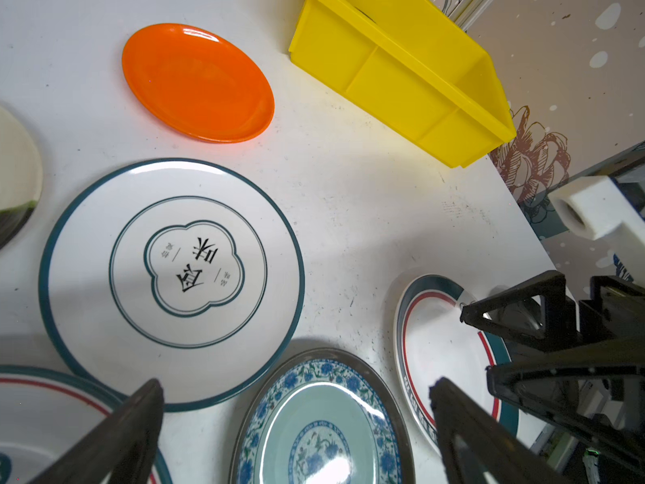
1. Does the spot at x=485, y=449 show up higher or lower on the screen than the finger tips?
lower
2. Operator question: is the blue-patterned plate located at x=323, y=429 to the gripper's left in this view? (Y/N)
N
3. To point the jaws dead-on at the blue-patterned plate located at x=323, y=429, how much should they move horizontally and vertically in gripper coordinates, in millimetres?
22 right; 135 down
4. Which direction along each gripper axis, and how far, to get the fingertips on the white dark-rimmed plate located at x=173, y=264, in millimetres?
95 left; 26 down; 117 forward
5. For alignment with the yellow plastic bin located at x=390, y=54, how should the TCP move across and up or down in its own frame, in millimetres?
122 right; 126 up
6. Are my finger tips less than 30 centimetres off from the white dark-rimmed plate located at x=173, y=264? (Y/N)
Y
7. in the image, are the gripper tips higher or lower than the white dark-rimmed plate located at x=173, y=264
lower
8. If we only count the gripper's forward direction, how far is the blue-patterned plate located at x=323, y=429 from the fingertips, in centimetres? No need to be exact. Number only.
6
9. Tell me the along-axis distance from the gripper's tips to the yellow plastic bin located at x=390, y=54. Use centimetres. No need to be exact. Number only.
35
